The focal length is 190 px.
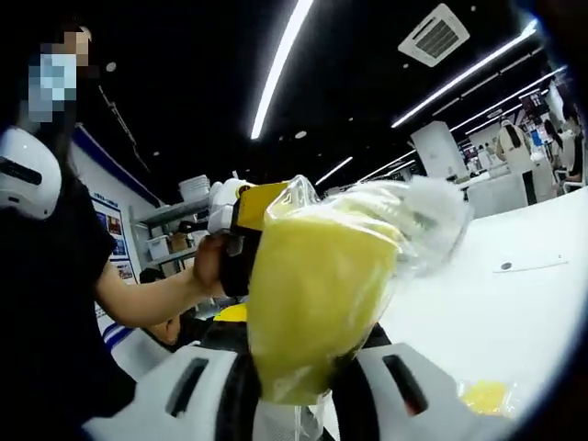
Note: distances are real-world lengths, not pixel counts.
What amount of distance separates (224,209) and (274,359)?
0.126m

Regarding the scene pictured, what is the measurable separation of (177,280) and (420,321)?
518mm

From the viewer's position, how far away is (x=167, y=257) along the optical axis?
179.4 centimetres

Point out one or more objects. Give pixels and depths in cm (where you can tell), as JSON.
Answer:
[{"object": "white table", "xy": [514, 303]}, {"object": "clear plastic bag", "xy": [418, 226]}, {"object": "yellow silicone block", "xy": [317, 293], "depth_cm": 5.3}]

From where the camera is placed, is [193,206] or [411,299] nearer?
[411,299]

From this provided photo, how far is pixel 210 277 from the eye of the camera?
0.724 ft

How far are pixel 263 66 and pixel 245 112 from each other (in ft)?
2.675

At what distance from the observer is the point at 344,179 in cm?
578.0

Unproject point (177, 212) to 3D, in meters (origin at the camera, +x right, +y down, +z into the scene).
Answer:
(-1.468, -0.073, 2.110)

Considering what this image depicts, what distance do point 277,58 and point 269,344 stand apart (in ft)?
6.237

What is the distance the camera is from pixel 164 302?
227 mm

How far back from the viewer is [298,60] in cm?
163.0

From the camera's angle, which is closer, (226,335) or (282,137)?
(226,335)

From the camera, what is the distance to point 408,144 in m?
4.678

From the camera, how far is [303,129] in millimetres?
3208

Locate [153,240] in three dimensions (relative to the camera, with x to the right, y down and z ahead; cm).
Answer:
(-161.1, 24.8, 177.5)

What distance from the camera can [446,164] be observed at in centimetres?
363.5
